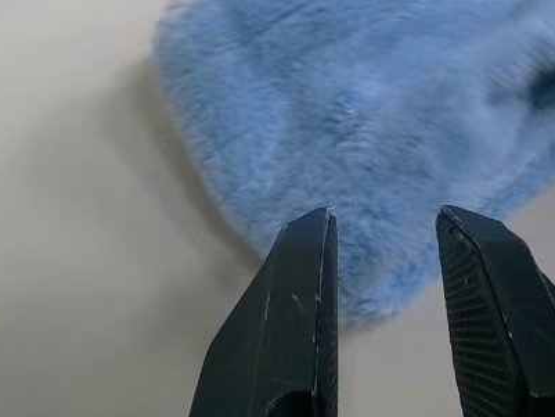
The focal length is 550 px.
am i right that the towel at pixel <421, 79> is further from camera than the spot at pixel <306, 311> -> Yes
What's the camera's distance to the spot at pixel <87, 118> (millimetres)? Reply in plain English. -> Relative to the camera, the spot at pixel <87, 118> sits at a depth of 188mm.
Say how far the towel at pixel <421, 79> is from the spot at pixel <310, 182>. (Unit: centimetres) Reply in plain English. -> As the crow flies, the towel at pixel <421, 79> to the spot at pixel <310, 182> is 4.3cm.
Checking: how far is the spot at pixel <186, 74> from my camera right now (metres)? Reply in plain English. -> The range from the camera to the spot at pixel <186, 74> is 0.163m.
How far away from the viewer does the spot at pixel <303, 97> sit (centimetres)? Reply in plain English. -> The range from the camera to the spot at pixel <303, 97> is 15.4cm.
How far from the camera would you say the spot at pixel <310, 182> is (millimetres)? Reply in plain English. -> The spot at pixel <310, 182> is at a depth of 140mm.
